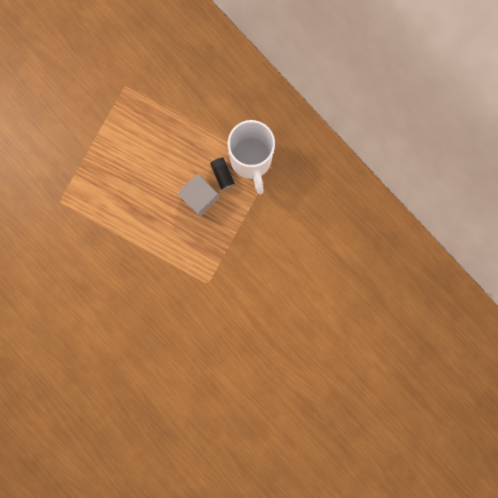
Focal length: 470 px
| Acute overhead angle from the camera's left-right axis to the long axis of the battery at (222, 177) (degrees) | 67 degrees |
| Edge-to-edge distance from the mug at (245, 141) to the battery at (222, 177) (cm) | 0.8 centimeters |
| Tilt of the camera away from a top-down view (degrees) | 2 degrees |
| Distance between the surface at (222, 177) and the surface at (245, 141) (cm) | 8.0 centimeters |
